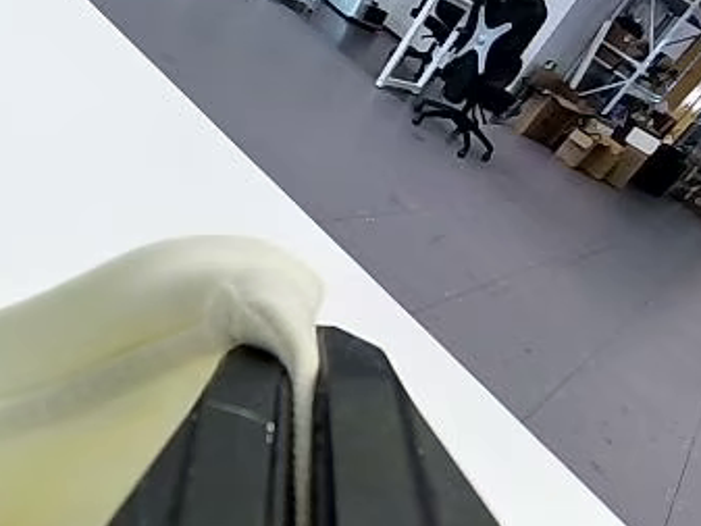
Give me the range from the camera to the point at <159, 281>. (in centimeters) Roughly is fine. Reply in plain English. From where the picture was taken, the point at <159, 281> is about 9 cm away.
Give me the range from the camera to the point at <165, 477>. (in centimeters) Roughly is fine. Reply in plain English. From where the picture was taken, the point at <165, 477> is about 6 cm away.
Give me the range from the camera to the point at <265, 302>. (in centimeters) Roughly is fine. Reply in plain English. From where the picture was taken, the point at <265, 302> is about 8 cm away.
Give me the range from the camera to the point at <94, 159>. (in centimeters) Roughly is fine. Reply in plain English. From where the picture was taken, the point at <94, 159> is about 43 cm away.
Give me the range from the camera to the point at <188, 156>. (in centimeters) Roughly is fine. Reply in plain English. From where the picture was taken, the point at <188, 156> is about 51 cm away.
